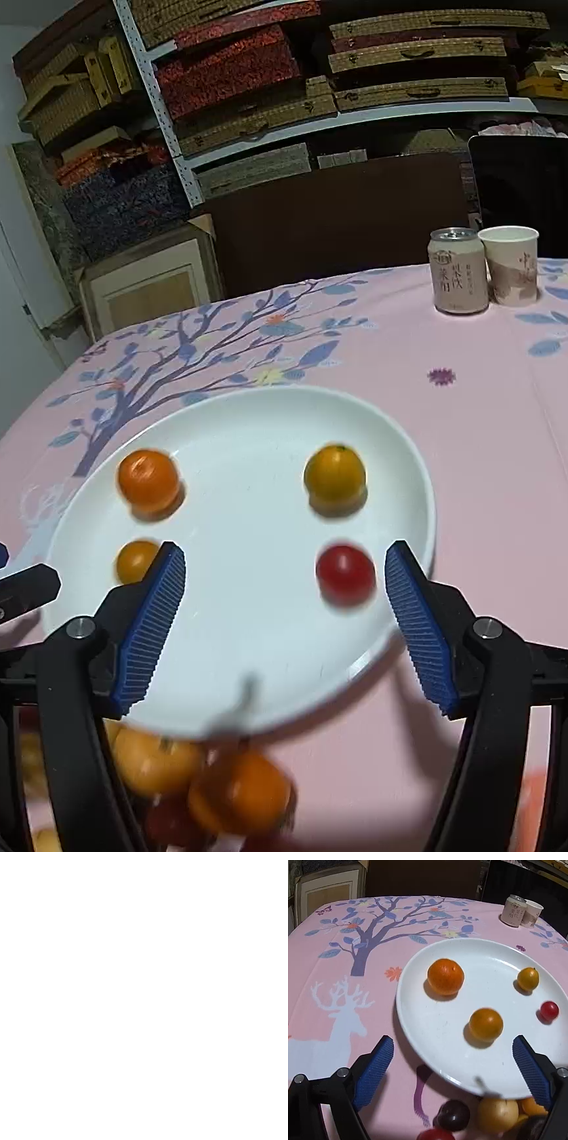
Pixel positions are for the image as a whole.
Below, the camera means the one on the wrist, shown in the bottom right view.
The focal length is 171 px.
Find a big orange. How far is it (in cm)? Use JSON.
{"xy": [445, 980], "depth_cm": 20.4}
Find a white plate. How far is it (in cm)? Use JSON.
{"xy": [510, 1088], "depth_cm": 14.4}
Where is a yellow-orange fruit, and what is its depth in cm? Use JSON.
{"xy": [486, 1025], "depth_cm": 17.3}
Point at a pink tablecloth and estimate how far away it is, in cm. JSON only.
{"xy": [317, 965], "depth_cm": 22.5}
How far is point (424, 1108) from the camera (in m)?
0.139
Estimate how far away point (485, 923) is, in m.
0.444
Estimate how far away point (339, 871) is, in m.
0.781
